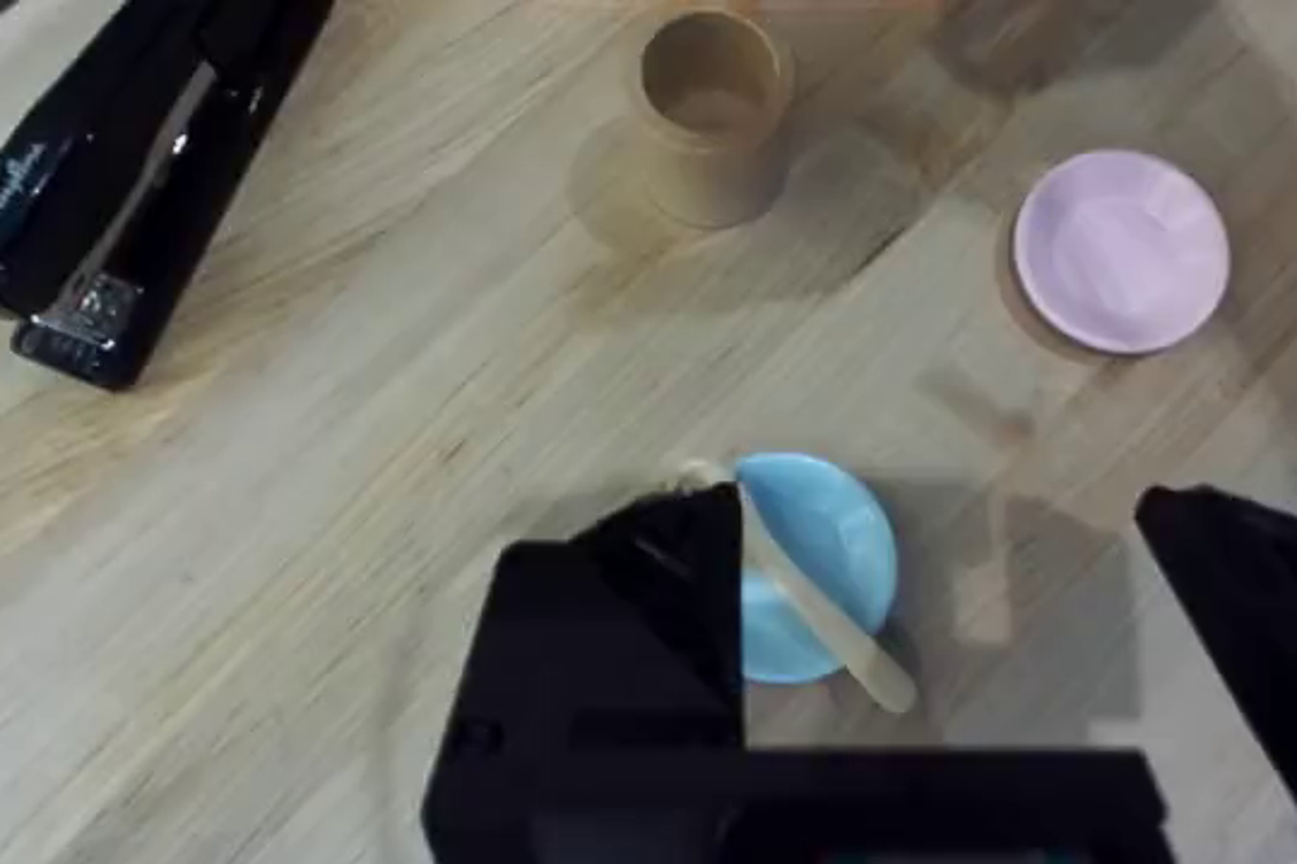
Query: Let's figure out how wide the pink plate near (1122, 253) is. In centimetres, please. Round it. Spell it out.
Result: Eight centimetres
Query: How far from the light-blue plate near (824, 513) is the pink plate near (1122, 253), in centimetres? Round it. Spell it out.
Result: Fifteen centimetres
